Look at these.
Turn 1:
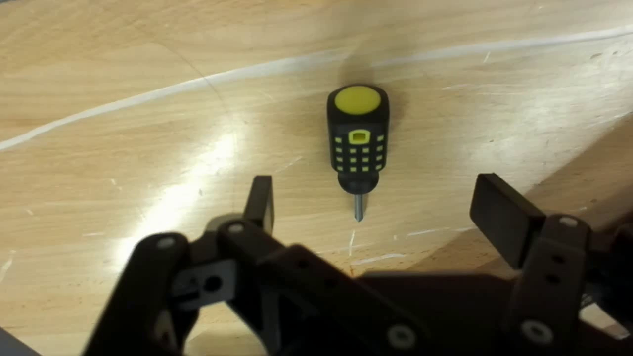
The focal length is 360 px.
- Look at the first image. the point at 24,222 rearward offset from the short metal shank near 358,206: 4.3 centimetres
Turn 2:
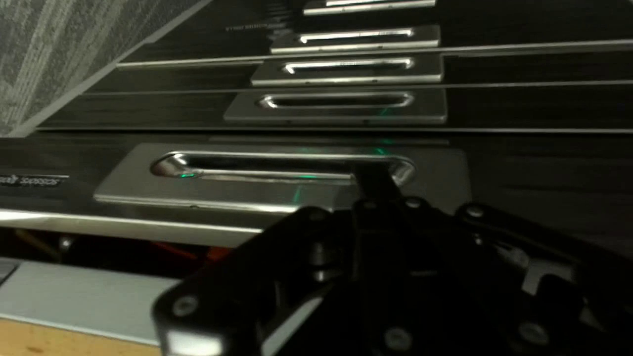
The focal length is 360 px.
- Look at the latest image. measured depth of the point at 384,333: 6.9 centimetres
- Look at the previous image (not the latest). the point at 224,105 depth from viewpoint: 20.3 centimetres
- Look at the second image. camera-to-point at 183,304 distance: 8.4 centimetres
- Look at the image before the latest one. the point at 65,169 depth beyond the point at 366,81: 5.1 centimetres
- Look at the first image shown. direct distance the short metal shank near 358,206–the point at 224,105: 10.3 centimetres
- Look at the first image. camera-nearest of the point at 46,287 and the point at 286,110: the point at 286,110
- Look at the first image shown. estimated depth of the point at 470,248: 26.3 centimetres
